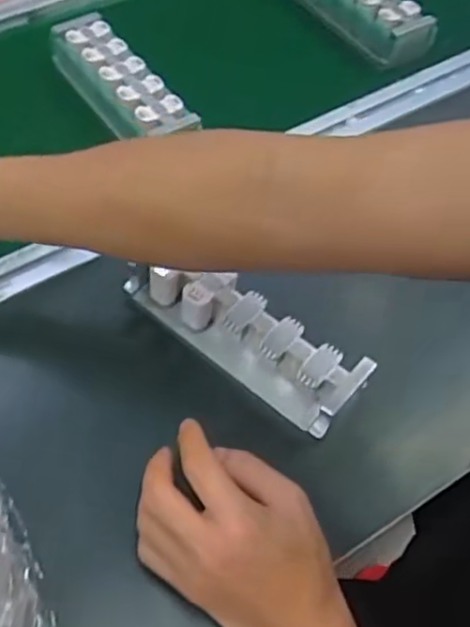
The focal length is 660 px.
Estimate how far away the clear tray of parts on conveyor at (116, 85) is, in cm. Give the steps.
Edge pixels: (59, 24), (165, 135)
Physical size ≈ 14.7 cm
Apparent size = √((165 − 59)² + (135 − 24)²) = 153 px
Distance = focal length × physical size ÷ apparent size = 660 × 14.7 ÷ 153 = 63.4 cm
